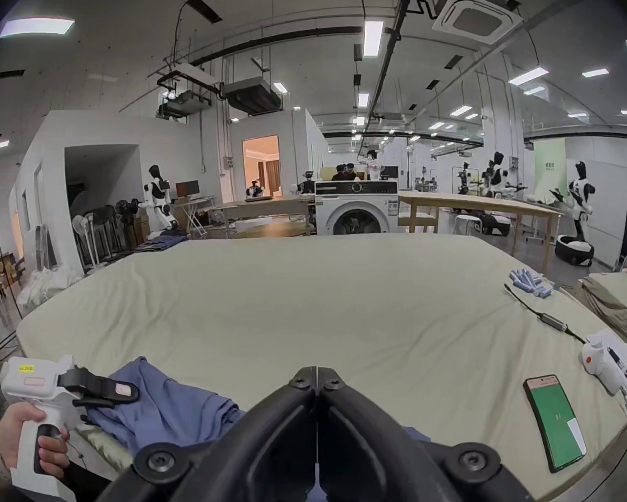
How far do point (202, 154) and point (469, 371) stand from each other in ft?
23.002

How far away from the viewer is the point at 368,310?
457 millimetres

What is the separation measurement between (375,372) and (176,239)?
135.7cm

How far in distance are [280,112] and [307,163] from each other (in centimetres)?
177.7

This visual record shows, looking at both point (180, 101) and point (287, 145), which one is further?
point (287, 145)

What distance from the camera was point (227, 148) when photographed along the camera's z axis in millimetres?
5986

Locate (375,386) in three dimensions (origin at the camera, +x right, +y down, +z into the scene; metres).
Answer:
(0.086, 0.186, 0.265)

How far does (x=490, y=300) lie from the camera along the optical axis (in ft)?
1.434

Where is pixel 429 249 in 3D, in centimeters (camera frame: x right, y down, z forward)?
(48.0, -1.2, 85.4)

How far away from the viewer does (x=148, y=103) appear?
3.989 m

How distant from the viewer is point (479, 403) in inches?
7.74

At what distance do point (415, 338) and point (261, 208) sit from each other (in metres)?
1.557

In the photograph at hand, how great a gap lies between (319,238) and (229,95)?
542.9 centimetres

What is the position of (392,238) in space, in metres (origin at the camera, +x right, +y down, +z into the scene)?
(0.383, -0.066, 1.059)

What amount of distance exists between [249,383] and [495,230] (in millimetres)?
4501

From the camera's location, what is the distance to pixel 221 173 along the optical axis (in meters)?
5.835

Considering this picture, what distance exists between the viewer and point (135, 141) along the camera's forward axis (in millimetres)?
3637

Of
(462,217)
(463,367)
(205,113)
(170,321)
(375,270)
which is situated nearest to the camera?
(463,367)

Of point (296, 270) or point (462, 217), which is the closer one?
point (296, 270)

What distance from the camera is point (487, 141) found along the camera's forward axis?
4.696 metres

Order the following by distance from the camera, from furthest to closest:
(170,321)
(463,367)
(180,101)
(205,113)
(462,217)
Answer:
(205,113) → (180,101) → (462,217) → (170,321) → (463,367)

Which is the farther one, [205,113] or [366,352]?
[205,113]

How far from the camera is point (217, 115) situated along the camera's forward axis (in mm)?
5302
